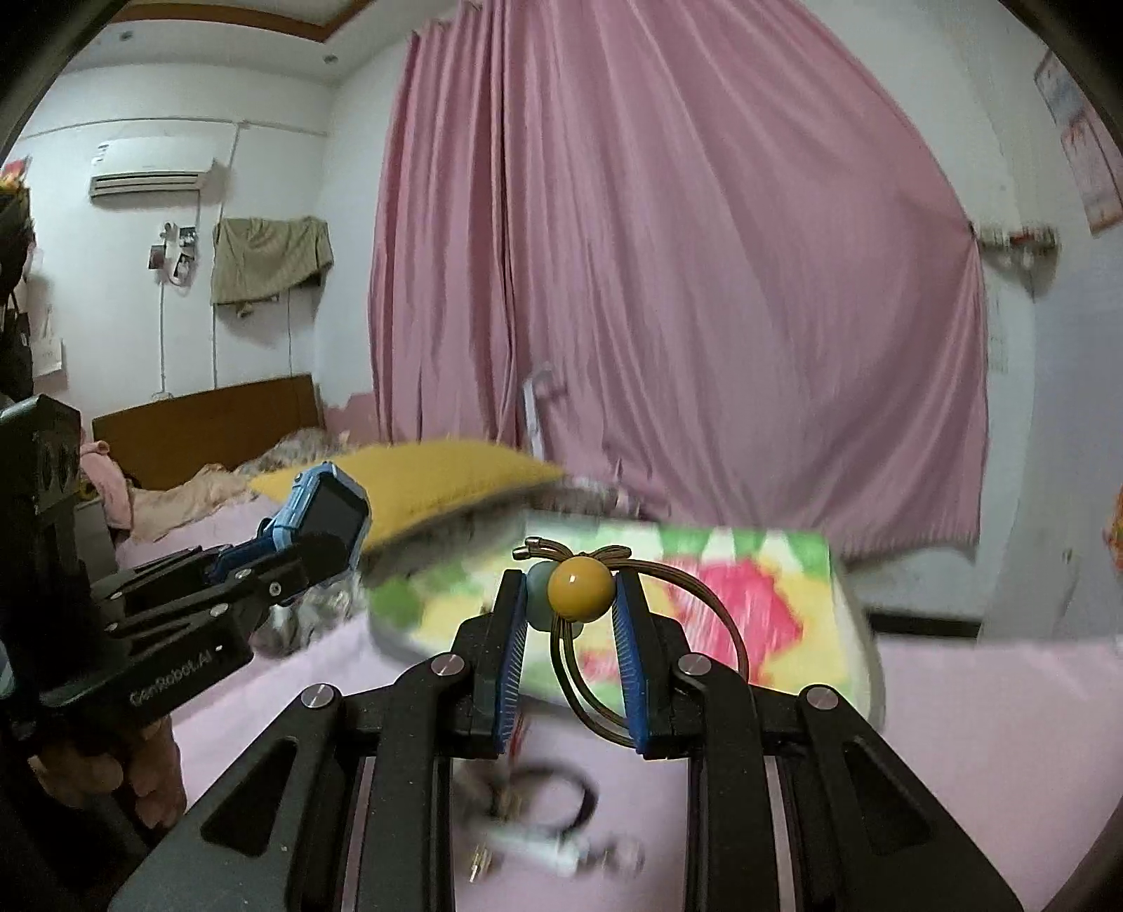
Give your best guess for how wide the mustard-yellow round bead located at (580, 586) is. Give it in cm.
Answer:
1.8 centimeters
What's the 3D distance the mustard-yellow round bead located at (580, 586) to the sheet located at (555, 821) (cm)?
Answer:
14.8 centimeters
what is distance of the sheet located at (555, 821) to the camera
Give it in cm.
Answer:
15.9 centimeters
